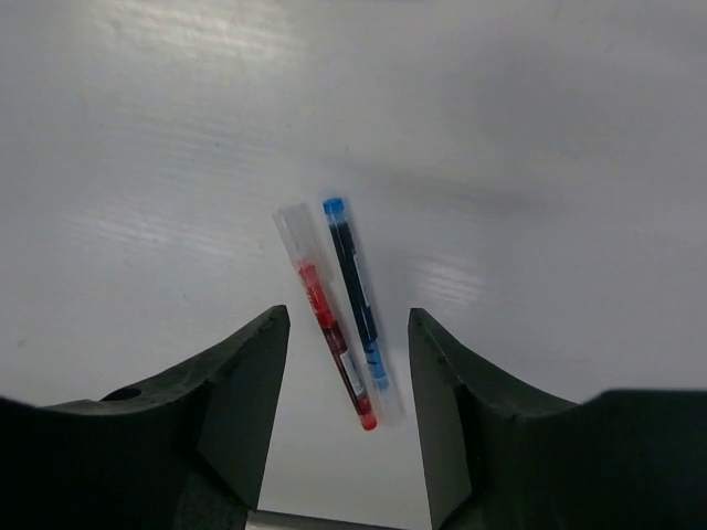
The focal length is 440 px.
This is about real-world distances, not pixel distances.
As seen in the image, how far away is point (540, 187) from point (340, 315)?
0.382 ft

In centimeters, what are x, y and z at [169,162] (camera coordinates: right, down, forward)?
(-8.8, -4.5, 19.5)

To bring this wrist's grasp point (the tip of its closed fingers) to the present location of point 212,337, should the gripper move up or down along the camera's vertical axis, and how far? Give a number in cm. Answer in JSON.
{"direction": "down", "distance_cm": 2.2}

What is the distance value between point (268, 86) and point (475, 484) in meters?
0.171

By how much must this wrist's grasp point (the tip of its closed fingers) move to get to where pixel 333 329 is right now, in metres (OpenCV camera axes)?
(-0.010, 0.016, 0.076)

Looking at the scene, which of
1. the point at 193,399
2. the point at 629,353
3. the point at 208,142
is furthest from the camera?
the point at 629,353

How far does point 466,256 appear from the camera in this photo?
0.709ft

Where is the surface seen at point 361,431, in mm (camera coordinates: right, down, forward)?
(-1, 103, 262)

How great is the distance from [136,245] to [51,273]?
49 mm

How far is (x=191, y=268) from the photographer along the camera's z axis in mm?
217

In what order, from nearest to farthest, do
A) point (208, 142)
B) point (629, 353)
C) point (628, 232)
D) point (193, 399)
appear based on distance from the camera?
point (193, 399), point (208, 142), point (628, 232), point (629, 353)

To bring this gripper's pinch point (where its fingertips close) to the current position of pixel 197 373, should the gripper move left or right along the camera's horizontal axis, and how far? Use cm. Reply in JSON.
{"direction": "left", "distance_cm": 2.8}

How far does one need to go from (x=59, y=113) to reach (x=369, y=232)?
0.479 feet

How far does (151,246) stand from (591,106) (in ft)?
0.702

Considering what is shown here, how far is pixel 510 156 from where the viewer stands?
0.644 feet

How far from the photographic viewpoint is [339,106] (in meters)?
0.187

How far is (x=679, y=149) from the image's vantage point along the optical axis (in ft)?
0.644

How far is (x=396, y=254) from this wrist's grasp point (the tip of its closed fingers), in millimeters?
73

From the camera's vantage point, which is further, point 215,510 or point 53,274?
point 53,274

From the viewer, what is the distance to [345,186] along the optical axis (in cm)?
20.1

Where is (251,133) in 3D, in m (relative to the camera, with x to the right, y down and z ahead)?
(-0.049, -0.057, 0.191)

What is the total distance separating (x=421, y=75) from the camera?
0.598 feet

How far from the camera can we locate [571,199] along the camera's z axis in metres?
0.205

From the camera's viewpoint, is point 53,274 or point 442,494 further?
point 53,274

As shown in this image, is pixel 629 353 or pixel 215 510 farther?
pixel 629 353

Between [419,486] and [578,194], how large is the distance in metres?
0.206

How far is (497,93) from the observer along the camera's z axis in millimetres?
185
